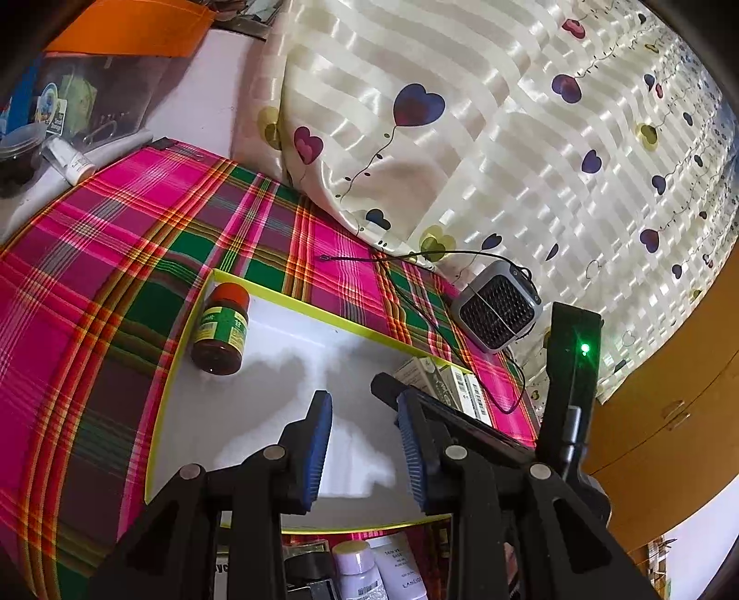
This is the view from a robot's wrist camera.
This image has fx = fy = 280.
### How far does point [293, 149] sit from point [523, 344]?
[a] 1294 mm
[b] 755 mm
[b]

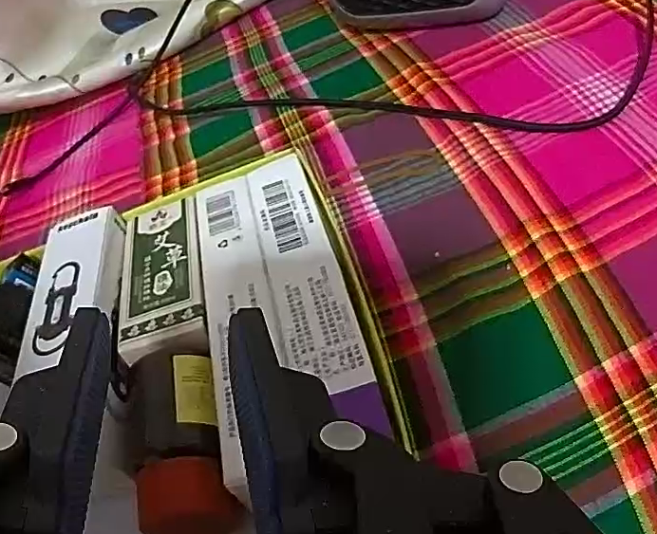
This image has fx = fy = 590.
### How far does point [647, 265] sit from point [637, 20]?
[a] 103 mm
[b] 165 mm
[b]

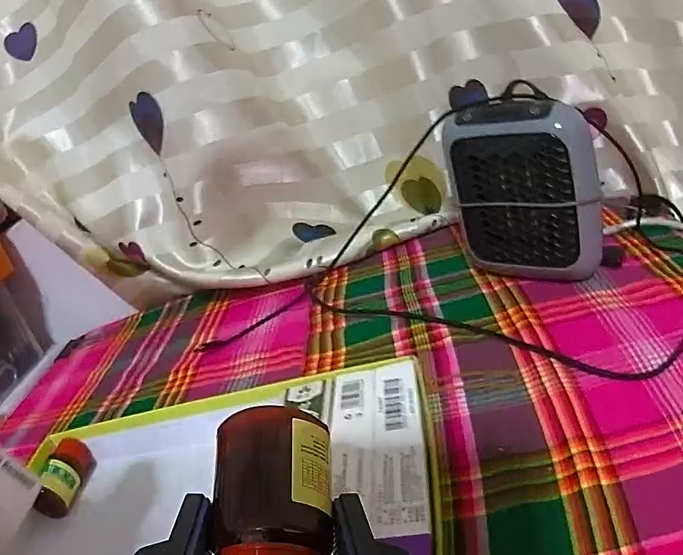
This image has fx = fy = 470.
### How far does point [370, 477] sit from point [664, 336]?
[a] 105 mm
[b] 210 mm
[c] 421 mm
[b]

